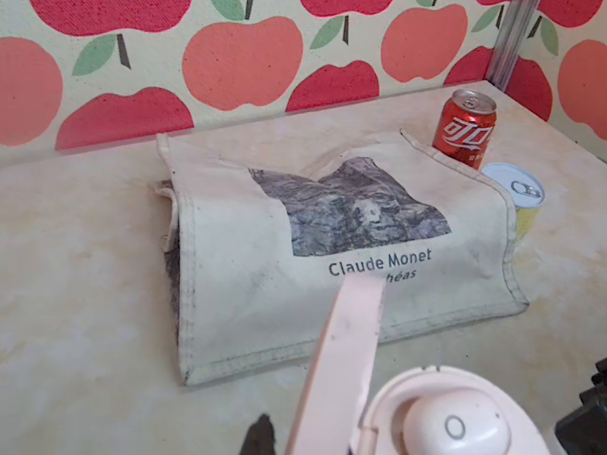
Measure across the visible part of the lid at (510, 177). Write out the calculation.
Actual size ≈ 6.8 cm
Edges: (496, 162), (538, 206)
Size in pixels = √((538 - 496)² + (206 - 162)²) = 61 px
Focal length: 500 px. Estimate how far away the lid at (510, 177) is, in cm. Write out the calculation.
Distance from the camera = focal length × actual size / size in pixels = 500 × 6.8 / 61 = 55.7 cm
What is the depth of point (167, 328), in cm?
44.9
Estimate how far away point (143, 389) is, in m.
0.403
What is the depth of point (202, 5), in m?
0.652
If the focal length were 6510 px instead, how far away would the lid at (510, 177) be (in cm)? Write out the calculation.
Distance from the camera = focal length × actual size / size in pixels = 6510 × 6.8 / 61 = 725.7 cm
